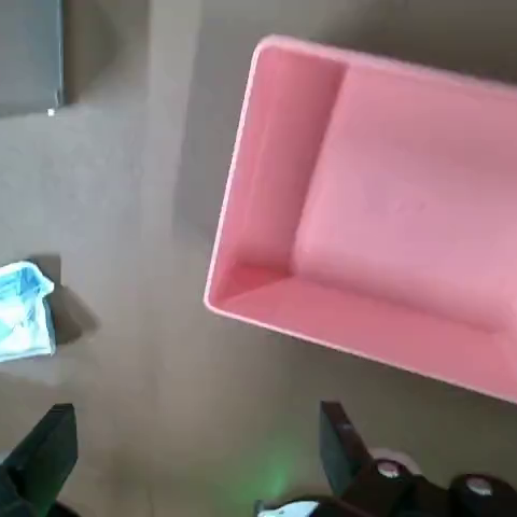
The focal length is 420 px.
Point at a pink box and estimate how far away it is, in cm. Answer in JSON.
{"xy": [393, 231], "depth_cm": 43.0}
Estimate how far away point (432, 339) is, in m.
0.422
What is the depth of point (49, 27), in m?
0.410
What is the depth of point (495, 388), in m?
0.379
